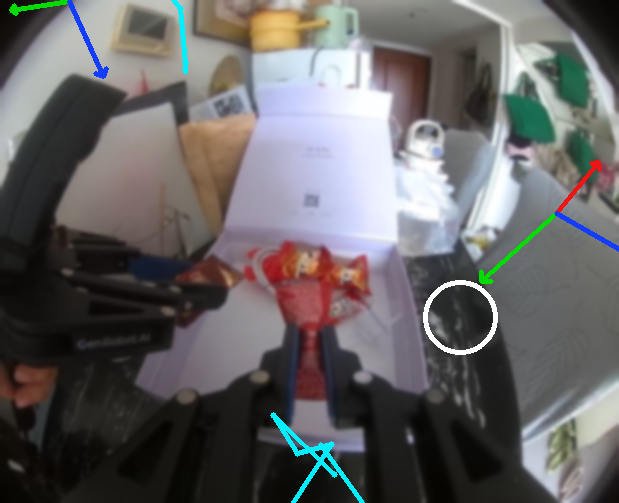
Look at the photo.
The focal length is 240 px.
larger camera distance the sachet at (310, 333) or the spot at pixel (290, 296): The spot at pixel (290, 296).
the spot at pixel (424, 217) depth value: 0.28 m.
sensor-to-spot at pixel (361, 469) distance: 0.14 m.
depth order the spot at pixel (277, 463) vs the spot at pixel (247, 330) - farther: The spot at pixel (247, 330).
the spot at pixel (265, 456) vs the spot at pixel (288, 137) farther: The spot at pixel (288, 137).
